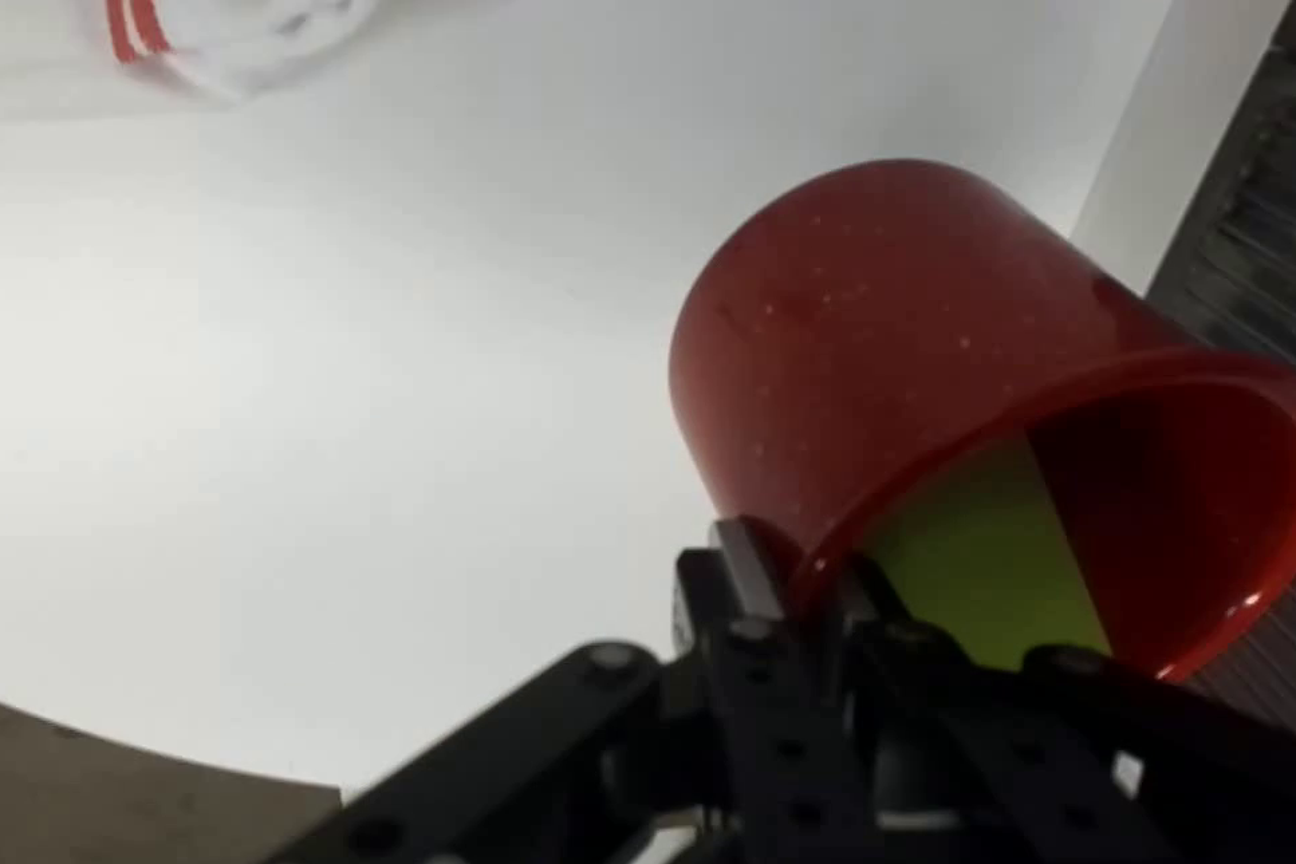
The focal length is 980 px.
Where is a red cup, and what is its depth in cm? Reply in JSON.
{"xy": [902, 332], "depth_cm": 14.8}
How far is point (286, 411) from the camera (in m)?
0.399
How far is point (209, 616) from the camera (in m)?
0.459
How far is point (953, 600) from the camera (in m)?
0.177
